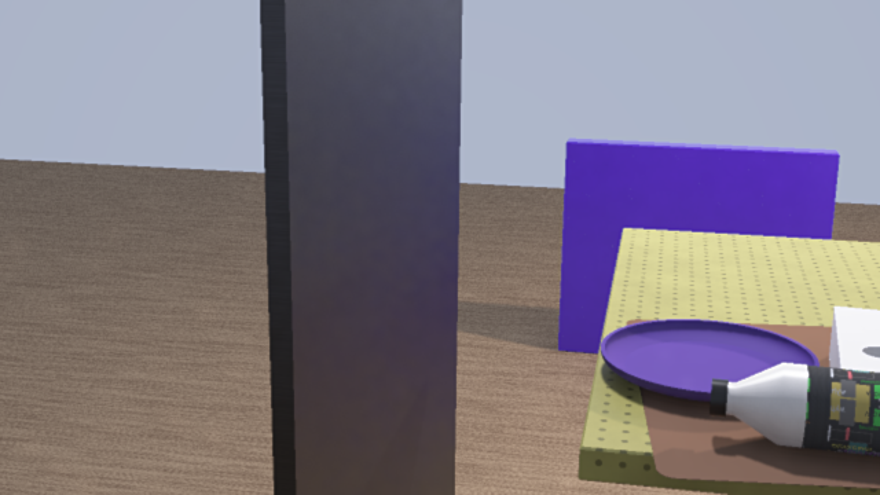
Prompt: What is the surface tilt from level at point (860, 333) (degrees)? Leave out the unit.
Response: 0

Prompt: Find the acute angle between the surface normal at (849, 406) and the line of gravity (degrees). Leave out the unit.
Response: 62

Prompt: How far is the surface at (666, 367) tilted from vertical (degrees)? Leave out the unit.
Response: 90

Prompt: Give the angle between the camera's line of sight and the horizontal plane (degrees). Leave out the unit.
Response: 15

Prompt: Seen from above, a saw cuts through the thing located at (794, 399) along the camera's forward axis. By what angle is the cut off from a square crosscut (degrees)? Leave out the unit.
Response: 14

